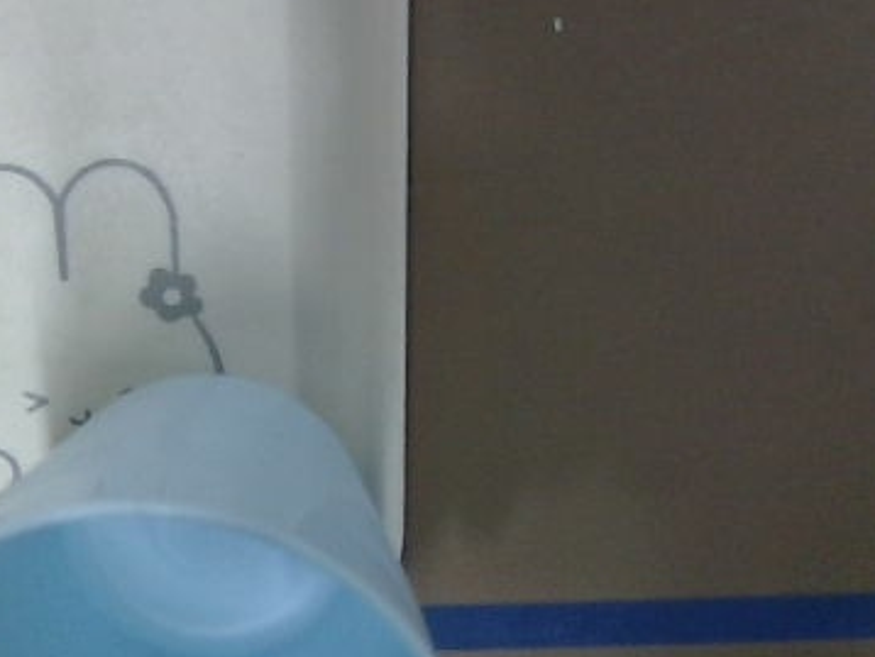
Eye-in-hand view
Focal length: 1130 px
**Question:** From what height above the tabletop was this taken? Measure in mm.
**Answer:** Roughly 197 millimetres.

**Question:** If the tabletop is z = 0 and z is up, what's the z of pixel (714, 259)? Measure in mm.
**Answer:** Roughly 0 millimetres.

